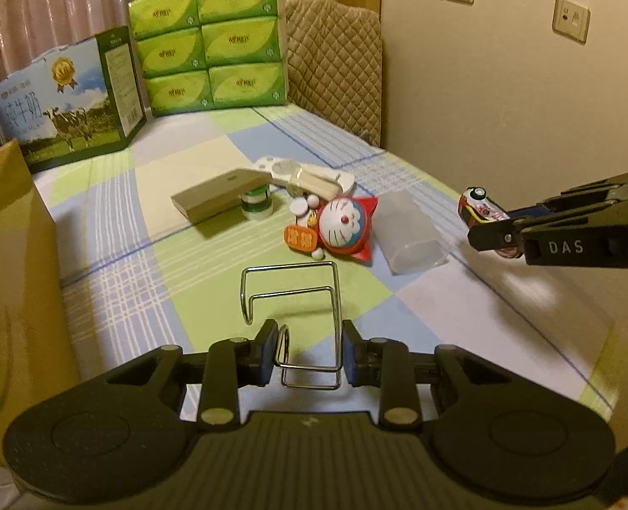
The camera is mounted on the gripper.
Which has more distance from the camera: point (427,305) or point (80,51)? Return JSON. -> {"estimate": "point (80,51)"}
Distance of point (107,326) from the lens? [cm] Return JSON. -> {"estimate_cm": 20.8}
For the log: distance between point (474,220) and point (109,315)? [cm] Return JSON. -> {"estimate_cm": 29.4}
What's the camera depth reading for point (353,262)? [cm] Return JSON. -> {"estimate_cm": 25.7}
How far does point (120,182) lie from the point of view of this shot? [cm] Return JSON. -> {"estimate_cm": 35.2}
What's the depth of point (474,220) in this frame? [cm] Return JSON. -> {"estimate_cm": 20.4}
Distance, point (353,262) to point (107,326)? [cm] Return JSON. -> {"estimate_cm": 21.0}
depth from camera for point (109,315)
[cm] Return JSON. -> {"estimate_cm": 21.6}
